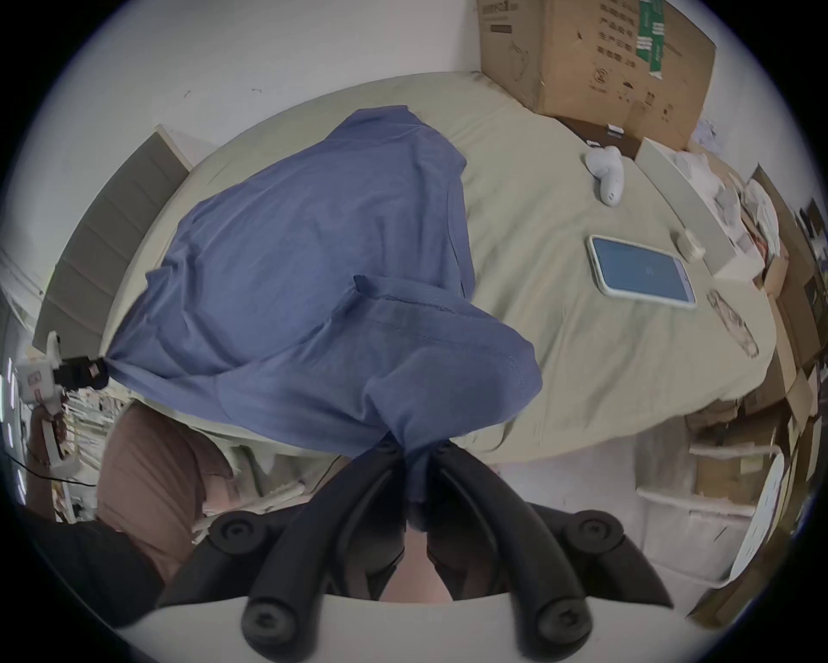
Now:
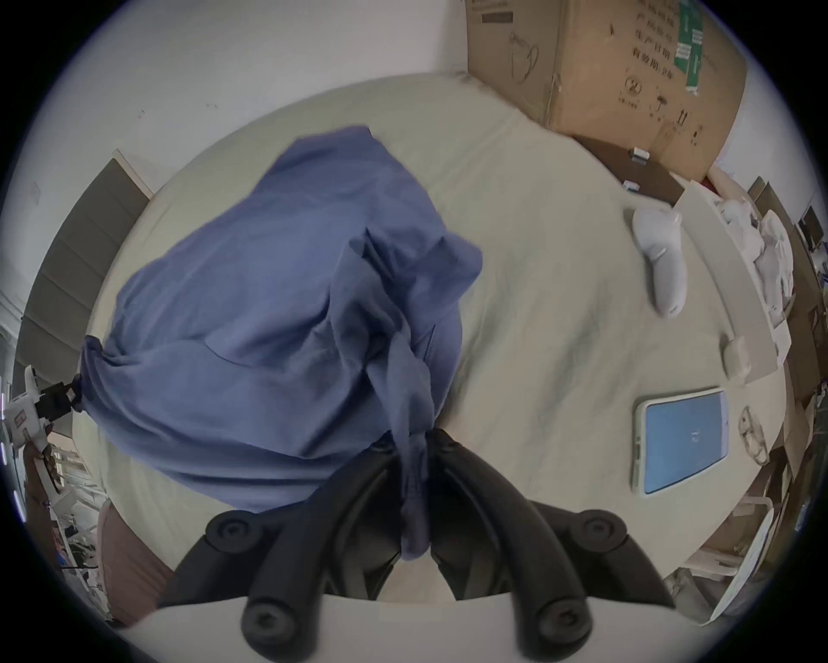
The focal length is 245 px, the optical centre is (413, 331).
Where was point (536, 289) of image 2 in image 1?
[510, 182]
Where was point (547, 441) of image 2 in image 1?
[521, 245]
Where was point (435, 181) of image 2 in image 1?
[451, 136]
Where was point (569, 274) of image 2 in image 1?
[533, 178]
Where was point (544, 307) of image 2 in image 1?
[515, 189]
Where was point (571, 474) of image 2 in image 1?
[543, 267]
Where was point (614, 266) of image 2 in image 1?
[568, 179]
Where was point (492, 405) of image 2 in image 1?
[484, 225]
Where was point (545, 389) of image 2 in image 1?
[517, 222]
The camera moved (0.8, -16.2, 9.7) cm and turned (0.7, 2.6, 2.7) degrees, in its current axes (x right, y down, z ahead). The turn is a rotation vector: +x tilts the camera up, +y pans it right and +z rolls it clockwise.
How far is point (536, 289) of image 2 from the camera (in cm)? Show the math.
Match in image 1: (510, 182)
Lens distortion: too large to triangulate
Depth ≈ 17.4 cm
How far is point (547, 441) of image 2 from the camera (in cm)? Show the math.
Match in image 1: (521, 245)
Lens distortion: too large to triangulate
Depth ≈ 13.5 cm
